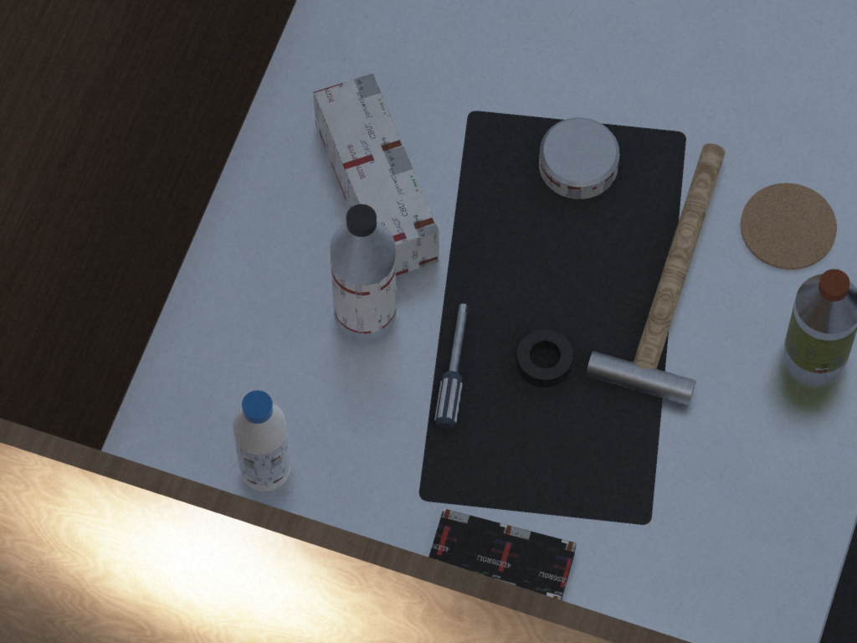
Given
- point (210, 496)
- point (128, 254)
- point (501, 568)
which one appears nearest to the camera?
point (210, 496)

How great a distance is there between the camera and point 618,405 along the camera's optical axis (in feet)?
10.062

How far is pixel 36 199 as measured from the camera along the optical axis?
3.113 m

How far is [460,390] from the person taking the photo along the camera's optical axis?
3.059 metres

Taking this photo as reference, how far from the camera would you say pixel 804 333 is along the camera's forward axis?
300.6 cm

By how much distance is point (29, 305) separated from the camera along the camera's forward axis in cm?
320.8

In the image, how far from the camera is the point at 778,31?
326.8cm

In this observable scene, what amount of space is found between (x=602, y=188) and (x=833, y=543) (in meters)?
0.459

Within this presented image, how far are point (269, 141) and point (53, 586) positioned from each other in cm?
70.1

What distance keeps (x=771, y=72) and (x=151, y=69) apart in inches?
27.84

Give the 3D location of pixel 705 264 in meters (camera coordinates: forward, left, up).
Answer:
(3.140, -0.292, 0.061)

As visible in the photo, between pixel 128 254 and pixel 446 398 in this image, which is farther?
pixel 128 254

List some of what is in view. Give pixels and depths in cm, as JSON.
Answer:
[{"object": "can", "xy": [578, 158], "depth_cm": 315.6}, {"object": "bottle", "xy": [822, 325], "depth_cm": 298.1}]

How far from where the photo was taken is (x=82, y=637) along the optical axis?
9.141 feet

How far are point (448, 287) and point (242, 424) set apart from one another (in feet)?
1.055

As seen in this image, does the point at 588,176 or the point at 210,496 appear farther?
the point at 588,176

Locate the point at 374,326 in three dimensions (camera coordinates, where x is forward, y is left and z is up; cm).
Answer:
(307.7, 5.6, -0.6)

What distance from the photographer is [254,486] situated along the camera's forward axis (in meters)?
3.018
